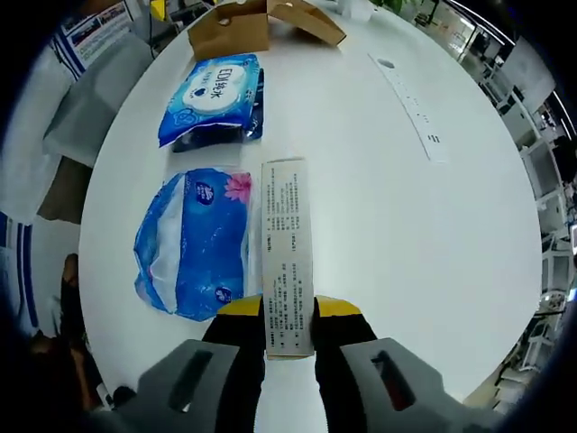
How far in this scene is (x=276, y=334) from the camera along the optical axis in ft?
0.28

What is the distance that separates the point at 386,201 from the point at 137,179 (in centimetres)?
31.4

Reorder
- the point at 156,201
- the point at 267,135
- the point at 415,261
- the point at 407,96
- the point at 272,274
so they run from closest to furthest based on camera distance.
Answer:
1. the point at 272,274
2. the point at 156,201
3. the point at 415,261
4. the point at 267,135
5. the point at 407,96

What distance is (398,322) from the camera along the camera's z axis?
0.15m

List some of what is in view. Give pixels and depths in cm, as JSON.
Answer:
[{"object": "slim printed carton", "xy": [288, 248], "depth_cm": 10.1}, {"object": "white table", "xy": [433, 244], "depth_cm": 17.0}]

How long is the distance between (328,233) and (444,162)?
8.38 inches

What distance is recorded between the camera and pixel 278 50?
0.28 metres

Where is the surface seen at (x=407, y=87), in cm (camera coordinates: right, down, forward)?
(22.3, -23.9, 24.9)

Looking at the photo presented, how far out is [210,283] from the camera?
0.379 ft

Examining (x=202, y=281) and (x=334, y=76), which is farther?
(x=334, y=76)

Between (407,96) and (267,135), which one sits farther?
(407,96)

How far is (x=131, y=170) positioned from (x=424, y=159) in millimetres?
414

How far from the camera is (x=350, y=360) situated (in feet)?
0.15

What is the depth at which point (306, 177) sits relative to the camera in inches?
4.34

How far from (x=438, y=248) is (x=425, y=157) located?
122 mm

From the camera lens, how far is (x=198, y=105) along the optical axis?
17.0cm

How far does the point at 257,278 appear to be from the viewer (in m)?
0.16

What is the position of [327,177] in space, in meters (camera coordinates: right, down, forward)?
(0.039, -0.037, 0.192)
